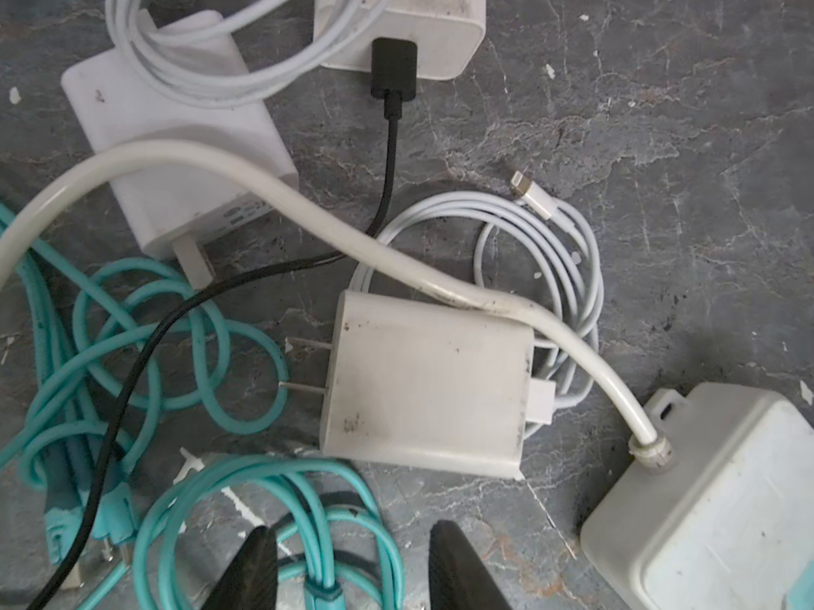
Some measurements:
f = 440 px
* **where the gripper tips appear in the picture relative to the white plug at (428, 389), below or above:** Below.
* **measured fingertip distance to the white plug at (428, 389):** 5 centimeters.
